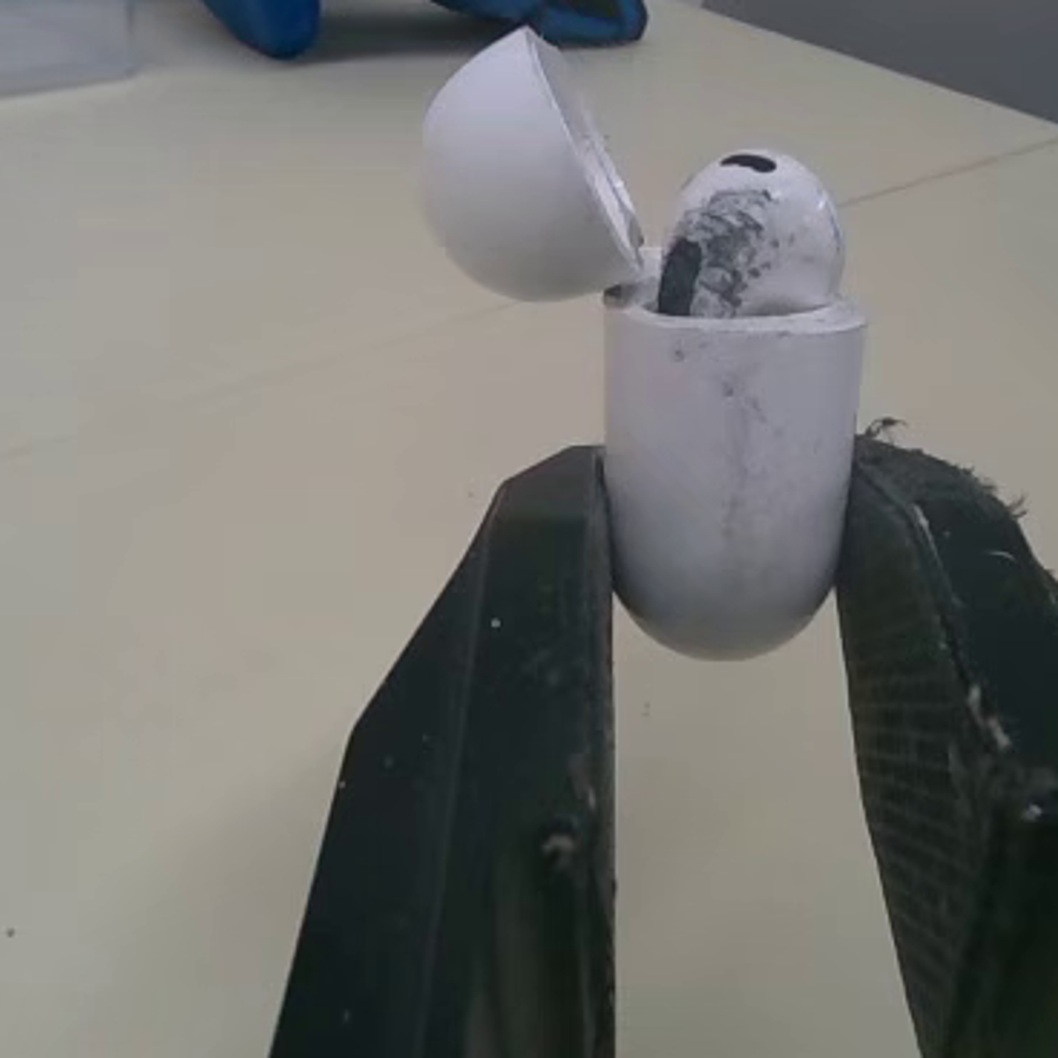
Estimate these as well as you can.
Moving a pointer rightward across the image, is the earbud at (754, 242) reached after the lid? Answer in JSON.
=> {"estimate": "yes"}
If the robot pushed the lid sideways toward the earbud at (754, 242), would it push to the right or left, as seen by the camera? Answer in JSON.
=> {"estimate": "right"}
